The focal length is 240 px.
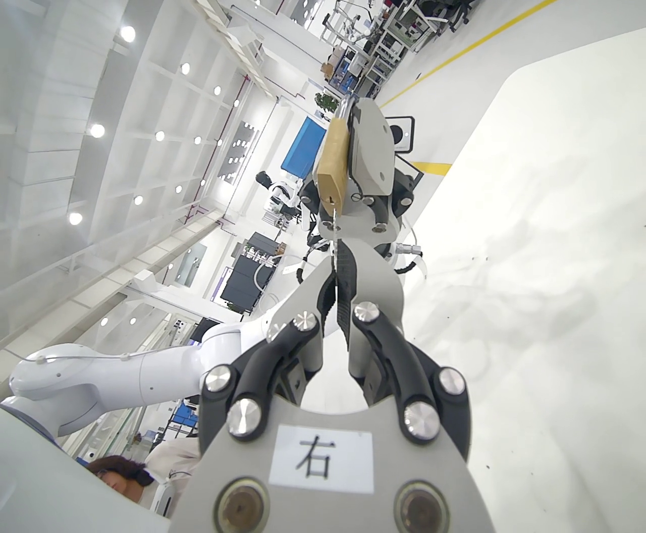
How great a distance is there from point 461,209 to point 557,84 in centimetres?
24.0

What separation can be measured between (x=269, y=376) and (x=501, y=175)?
1.469 ft

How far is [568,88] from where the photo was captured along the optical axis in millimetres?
325

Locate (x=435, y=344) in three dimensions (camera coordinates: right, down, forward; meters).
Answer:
(0.155, 0.132, 0.333)

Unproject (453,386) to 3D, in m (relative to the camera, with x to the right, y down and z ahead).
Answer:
(0.041, 0.044, 0.075)

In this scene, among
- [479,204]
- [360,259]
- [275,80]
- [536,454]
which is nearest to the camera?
[360,259]

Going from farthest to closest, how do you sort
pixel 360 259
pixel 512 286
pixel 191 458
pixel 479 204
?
pixel 191 458 → pixel 479 204 → pixel 512 286 → pixel 360 259

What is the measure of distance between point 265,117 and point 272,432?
7997 millimetres

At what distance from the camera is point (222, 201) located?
7.239 metres

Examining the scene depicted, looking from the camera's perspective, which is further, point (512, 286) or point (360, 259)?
point (512, 286)

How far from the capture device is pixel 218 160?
6875 millimetres

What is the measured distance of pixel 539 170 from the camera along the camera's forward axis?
0.313 m

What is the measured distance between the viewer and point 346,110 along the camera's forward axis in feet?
0.598

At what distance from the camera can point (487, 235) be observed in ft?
1.128

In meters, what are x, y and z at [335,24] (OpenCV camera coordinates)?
(0.218, -5.611, 5.644)

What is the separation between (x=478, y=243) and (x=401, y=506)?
378mm

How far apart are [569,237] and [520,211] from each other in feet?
0.259

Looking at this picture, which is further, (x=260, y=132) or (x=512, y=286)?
(x=260, y=132)

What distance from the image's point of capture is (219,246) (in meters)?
7.077

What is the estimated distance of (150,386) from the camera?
14.78 inches

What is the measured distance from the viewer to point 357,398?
0.409m

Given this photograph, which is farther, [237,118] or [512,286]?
[237,118]

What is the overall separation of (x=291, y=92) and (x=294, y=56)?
0.979 m
